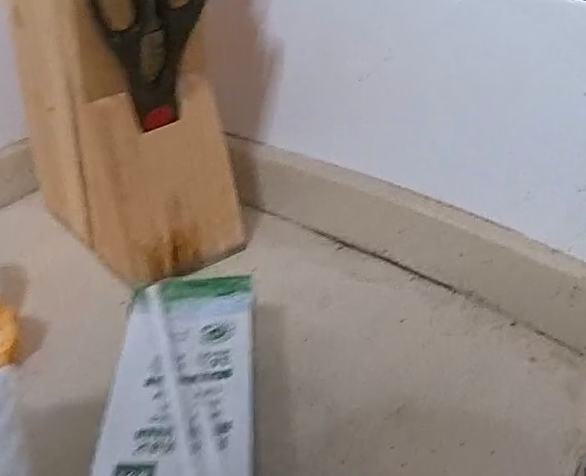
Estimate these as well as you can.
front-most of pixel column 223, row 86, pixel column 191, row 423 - Pixel column 191, row 423.
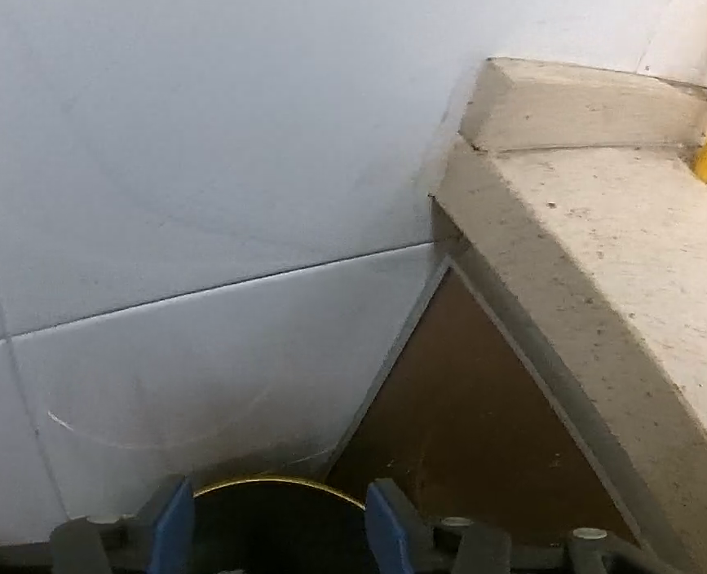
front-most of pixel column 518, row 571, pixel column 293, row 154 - Pixel column 518, row 571.
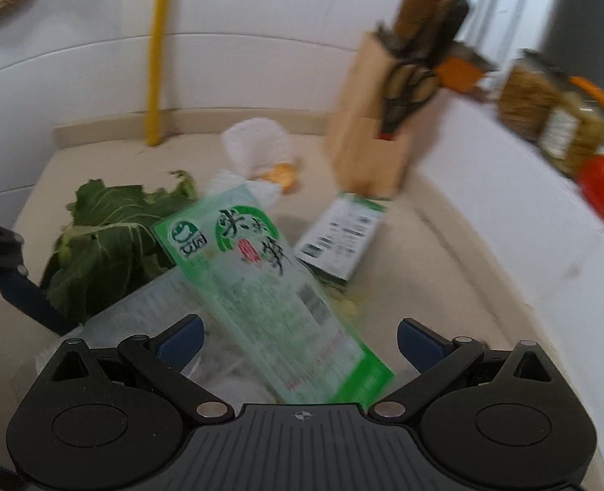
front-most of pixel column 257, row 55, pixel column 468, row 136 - Pixel column 468, row 136.
